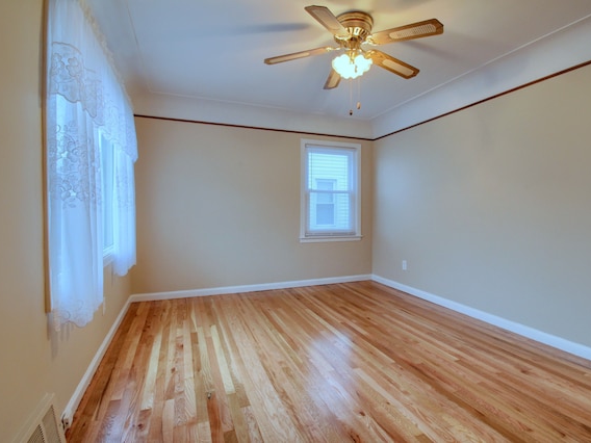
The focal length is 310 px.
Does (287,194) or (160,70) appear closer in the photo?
(160,70)

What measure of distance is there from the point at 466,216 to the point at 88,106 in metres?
3.45

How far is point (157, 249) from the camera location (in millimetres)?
3839

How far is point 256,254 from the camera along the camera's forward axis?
4.27 meters

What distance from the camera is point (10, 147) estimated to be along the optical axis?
1.18m

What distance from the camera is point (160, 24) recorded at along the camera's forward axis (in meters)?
2.33

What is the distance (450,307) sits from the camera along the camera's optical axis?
349cm

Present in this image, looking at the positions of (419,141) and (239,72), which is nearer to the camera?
(239,72)

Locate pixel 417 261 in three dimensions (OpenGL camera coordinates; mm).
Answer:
(1607, -525, -3984)

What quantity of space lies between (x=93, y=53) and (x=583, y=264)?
12.3 feet

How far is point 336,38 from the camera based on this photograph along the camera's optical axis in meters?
2.28

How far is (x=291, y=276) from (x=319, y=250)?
0.58 meters

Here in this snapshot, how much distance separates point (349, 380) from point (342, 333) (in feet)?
2.57

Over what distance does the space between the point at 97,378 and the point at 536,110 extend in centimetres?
400

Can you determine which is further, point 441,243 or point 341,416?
point 441,243

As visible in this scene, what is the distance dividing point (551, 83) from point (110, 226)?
400 cm

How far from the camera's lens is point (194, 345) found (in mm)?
2567

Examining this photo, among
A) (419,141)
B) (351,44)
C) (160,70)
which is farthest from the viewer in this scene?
(419,141)

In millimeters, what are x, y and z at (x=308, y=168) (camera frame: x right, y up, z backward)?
(199, 775, -4528)

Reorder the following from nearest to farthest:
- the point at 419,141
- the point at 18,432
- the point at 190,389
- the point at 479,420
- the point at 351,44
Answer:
the point at 18,432 → the point at 479,420 → the point at 190,389 → the point at 351,44 → the point at 419,141

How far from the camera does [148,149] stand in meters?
3.78

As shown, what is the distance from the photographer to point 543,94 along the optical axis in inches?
101

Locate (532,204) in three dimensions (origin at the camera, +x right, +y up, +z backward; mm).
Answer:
(2114, 153, -2686)
